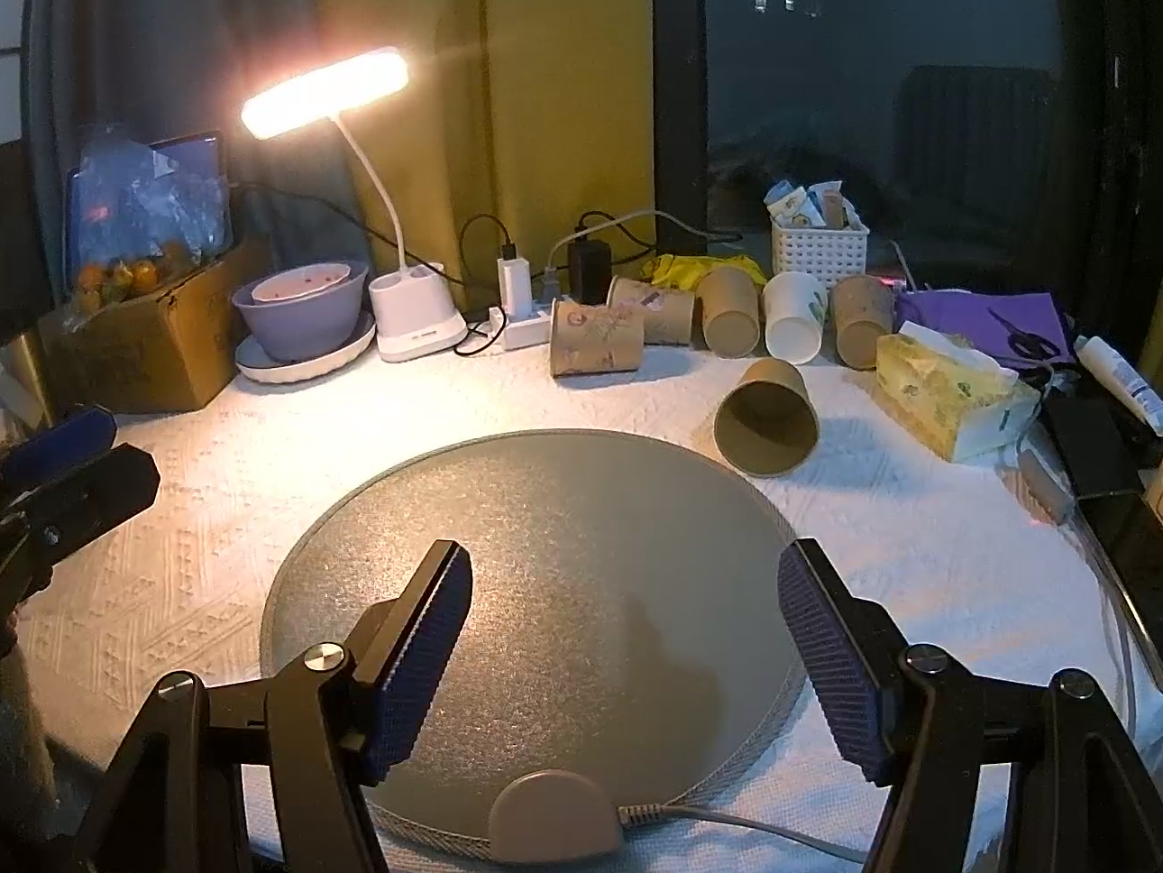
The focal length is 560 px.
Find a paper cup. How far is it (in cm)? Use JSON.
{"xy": [764, 426], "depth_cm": 39.3}
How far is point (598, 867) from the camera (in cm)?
15.5
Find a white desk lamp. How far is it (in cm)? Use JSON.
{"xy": [418, 320], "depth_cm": 59.8}
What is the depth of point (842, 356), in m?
0.498
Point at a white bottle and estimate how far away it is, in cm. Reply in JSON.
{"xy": [1090, 353], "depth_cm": 37.3}
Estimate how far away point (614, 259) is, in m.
0.623
